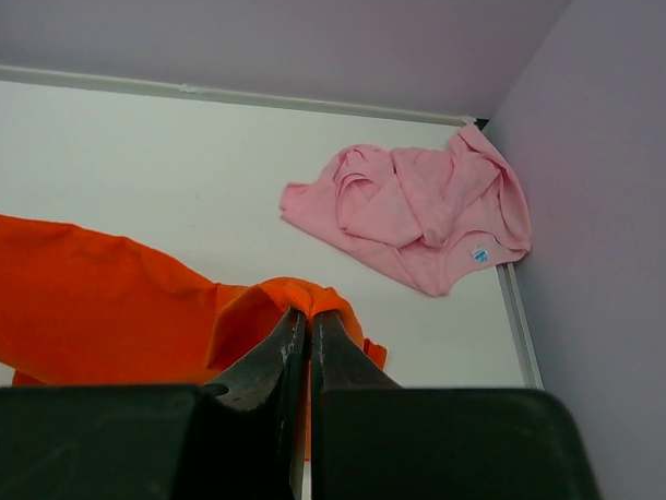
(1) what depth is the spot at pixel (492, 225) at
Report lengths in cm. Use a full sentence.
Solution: The distance between the camera and the spot at pixel (492, 225) comes out to 69.2 centimetres.
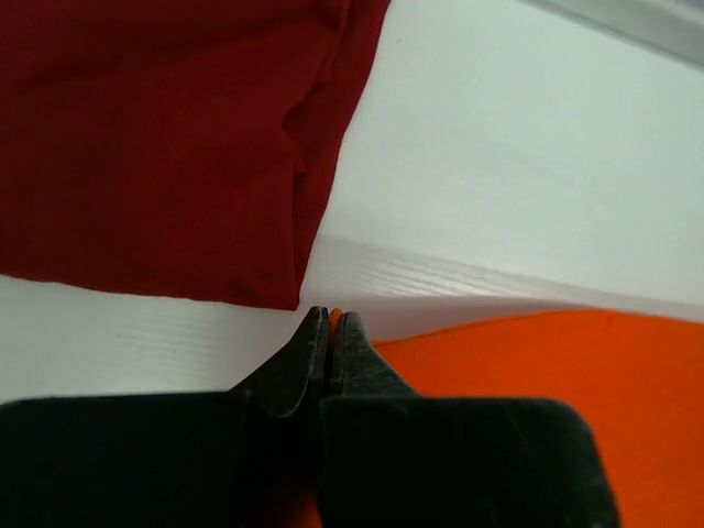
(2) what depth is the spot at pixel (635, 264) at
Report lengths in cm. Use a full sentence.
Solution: The distance between the camera and the spot at pixel (635, 264) comes out to 27.4 centimetres.
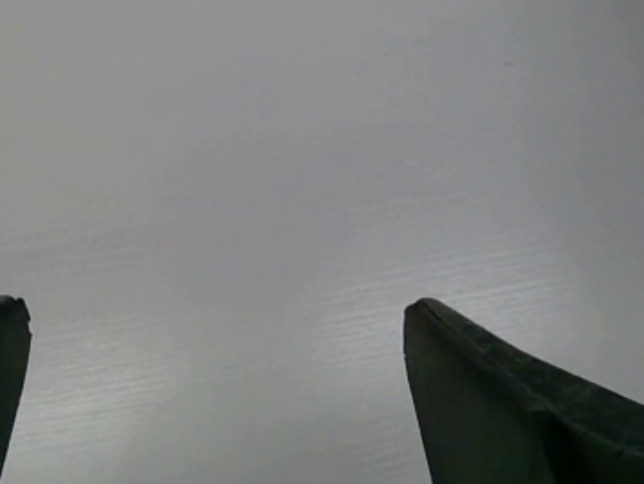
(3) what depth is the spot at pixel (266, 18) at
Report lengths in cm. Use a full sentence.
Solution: The distance between the camera and the spot at pixel (266, 18) comes out to 40.0 centimetres.
